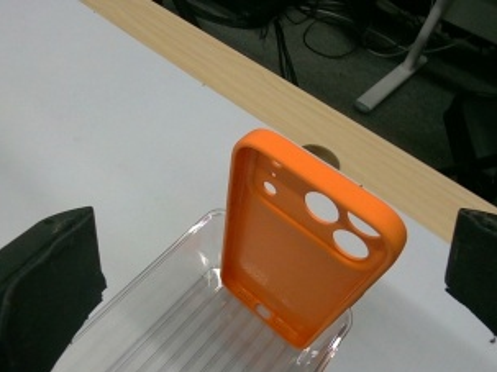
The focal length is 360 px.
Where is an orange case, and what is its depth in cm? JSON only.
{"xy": [297, 274], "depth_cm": 19.3}
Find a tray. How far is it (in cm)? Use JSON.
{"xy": [174, 340], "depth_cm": 23.8}
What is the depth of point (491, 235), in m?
0.076
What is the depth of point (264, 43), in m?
1.580
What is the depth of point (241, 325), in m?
0.247
